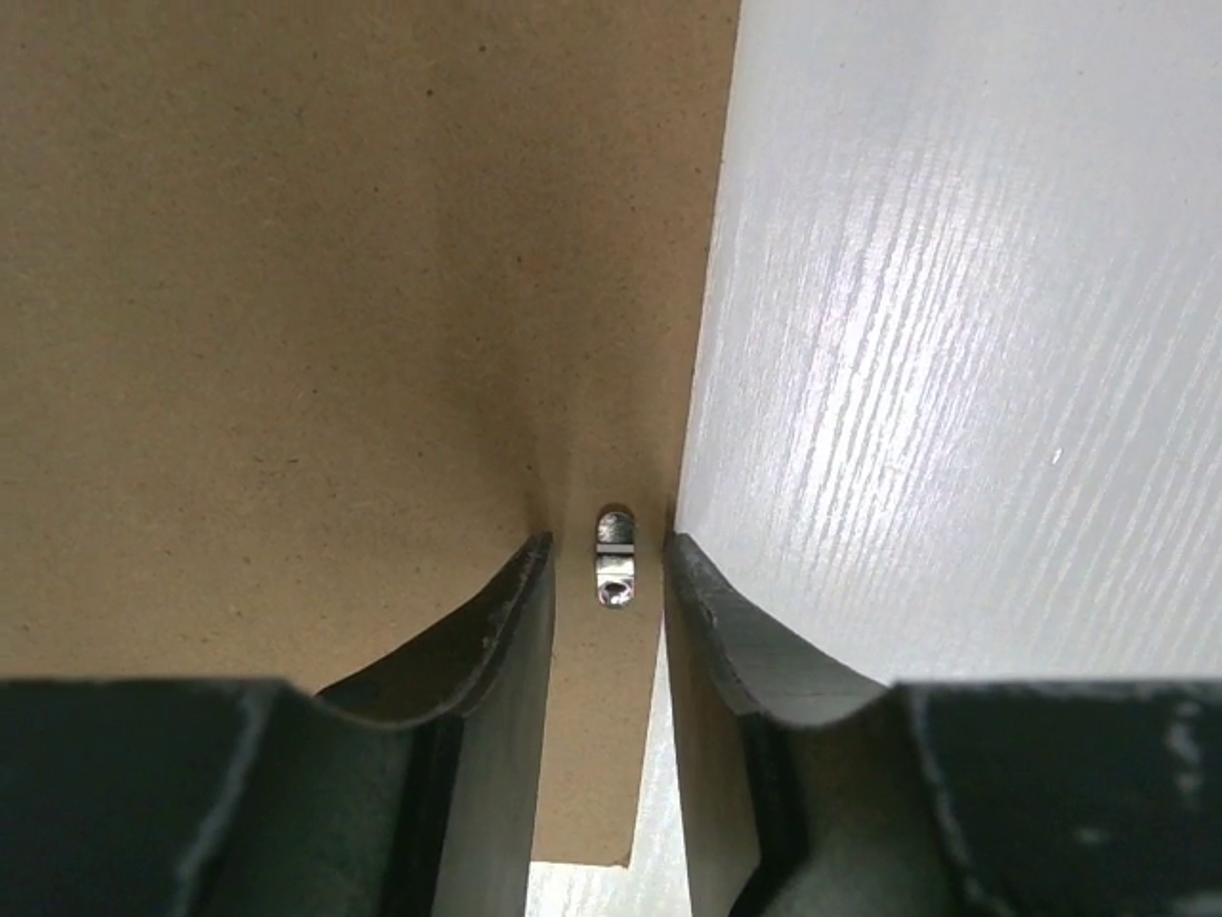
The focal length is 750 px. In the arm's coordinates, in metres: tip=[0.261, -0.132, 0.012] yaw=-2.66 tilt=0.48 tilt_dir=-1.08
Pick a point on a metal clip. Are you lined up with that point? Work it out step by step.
Metal clip: pixel (611, 587)
Where the gripper would land: (595, 550)
Gap right in the image ≈ 0.003 m
Gap up in the image ≈ -0.009 m
Image right, in the arm's axes = (cos(yaw), sin(yaw)) = (cos(-2.66), sin(-2.66)) = (-0.886, -0.463)
Image up, in the arm's axes = (-sin(yaw), cos(yaw)) = (0.463, -0.886)
Move = gap right × image right + gap up × image up = 0.003 × (-0.886, -0.463) + (-0.009) × (0.463, -0.886) = (-0.007, 0.007) m
New position = tip + move = (0.261, -0.132) + (-0.007, 0.007) = (0.254, -0.125) m
Length of the move = √((-0.007)² + 0.007²) = 0.010 m
Lined up (within 0.02 m)? 0.010 < 0.02, so yes
